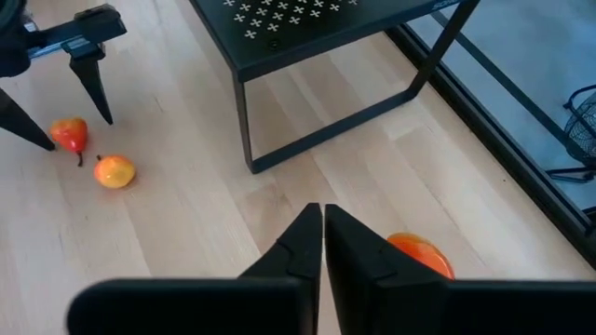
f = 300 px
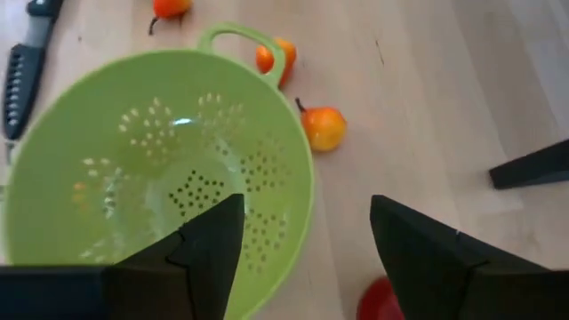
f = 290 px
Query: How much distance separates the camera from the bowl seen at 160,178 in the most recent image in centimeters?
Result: The camera is 20.2 centimeters from the bowl seen at 160,178 in the most recent image.
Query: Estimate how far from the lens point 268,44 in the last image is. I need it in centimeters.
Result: Maybe 15.6 centimeters.
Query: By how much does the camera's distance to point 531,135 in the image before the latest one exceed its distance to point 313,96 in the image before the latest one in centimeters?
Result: I'd say 105.8 centimeters.
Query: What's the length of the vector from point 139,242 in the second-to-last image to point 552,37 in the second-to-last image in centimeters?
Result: Best guess: 234.5 centimeters.
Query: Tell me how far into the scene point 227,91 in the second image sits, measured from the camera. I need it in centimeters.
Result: The depth is 17.1 centimeters.
